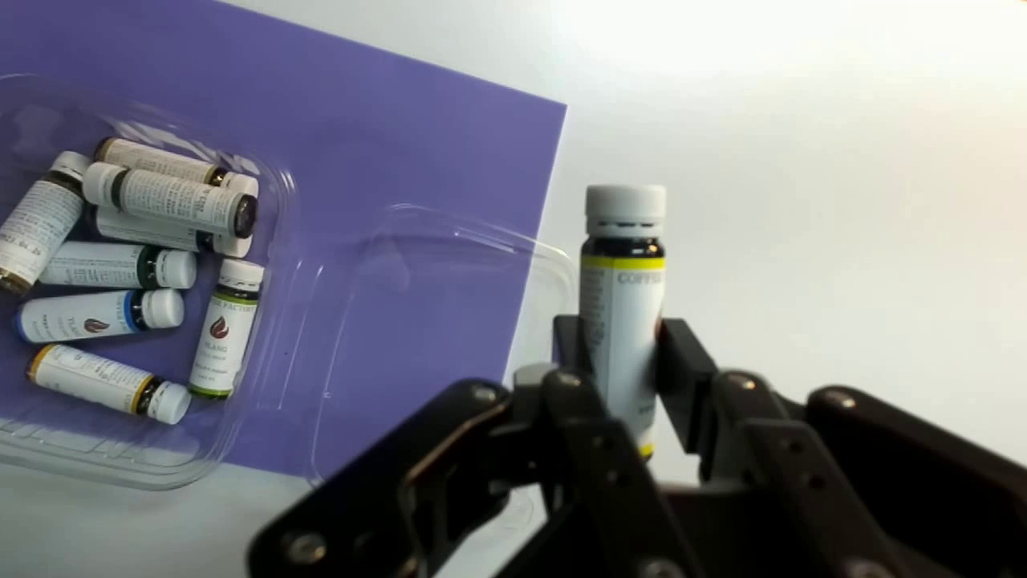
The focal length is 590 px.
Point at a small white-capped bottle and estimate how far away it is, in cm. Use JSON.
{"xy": [622, 281], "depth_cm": 15.3}
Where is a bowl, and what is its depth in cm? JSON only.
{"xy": [273, 216], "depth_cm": 34.5}
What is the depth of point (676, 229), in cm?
37.7
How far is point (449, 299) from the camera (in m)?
0.363
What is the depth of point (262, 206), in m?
0.344
